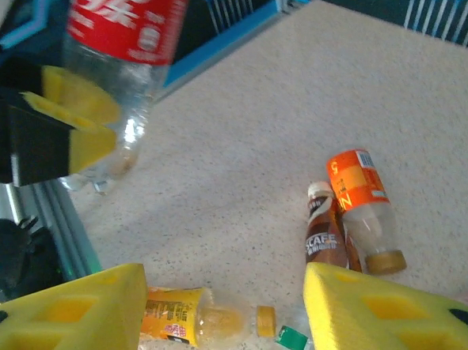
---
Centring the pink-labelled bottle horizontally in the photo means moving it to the right.
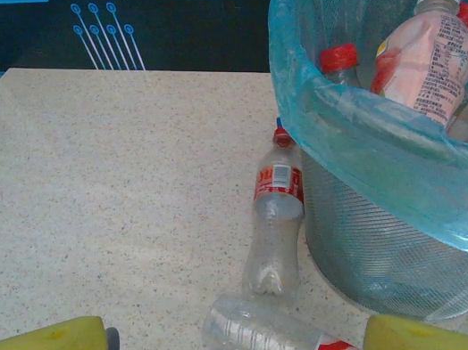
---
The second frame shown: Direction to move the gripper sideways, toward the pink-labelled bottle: right.
